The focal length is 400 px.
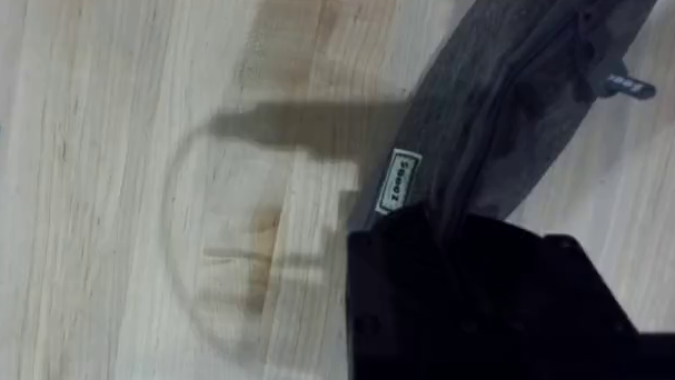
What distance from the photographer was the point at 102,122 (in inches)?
10.42

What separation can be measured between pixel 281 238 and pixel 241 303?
0.05 m

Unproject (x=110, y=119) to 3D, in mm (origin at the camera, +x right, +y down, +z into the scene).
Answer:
(-147, -46, 264)

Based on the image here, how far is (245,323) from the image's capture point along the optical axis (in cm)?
27.1

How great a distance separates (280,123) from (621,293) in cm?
25.3

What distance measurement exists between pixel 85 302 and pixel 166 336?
5.9 cm

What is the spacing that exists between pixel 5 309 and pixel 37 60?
167mm

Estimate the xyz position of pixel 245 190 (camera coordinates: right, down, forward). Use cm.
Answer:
(-6.1, 0.0, 26.6)

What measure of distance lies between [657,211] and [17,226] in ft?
1.39

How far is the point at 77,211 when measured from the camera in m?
0.27

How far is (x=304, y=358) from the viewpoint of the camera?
27.2 centimetres

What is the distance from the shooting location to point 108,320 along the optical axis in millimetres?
272

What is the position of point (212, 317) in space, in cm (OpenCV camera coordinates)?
(-8.3, 8.5, 27.1)

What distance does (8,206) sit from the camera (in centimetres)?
26.9

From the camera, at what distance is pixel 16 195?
268mm

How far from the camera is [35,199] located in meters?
0.27

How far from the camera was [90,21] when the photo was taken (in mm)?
261

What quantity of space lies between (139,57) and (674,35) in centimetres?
34.4
